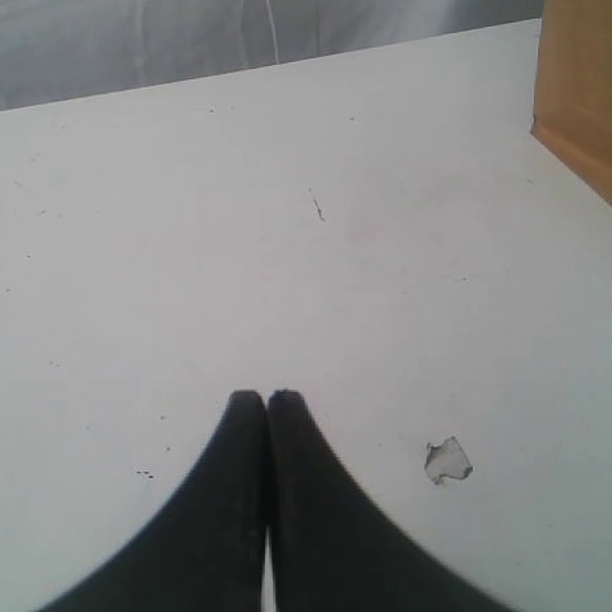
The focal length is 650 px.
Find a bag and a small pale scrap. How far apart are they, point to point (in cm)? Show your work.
Bag: pixel (610, 54), depth ≈ 36.4 cm
Small pale scrap: pixel (448, 460), depth ≈ 29.4 cm
Difference in the image plane ≈ 23.1 cm
Depth difference = 36.4 - 29.4 = 7.0 cm
Total distance = sqrt(difference in the image plane^2 + depth difference^2) = sqrt(23.1^2 + 7.0^2) = 24.1 cm
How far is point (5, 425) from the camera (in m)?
0.339
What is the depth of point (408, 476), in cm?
29.1
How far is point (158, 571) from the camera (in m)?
0.065
